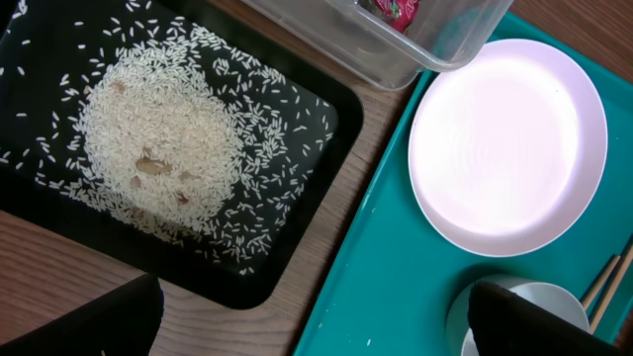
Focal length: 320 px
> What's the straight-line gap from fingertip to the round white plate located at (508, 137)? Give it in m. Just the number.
0.273
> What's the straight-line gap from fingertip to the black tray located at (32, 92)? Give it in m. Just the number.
0.275
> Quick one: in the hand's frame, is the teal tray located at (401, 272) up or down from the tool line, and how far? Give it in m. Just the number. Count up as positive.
-0.137
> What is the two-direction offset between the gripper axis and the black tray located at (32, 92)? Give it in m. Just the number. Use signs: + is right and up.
(-0.213, 0.026)
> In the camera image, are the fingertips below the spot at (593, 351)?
no
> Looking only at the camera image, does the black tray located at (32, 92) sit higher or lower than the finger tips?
higher
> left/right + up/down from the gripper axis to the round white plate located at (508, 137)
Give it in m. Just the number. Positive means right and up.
(0.175, -0.022)
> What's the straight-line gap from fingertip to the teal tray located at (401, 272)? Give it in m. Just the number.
0.224
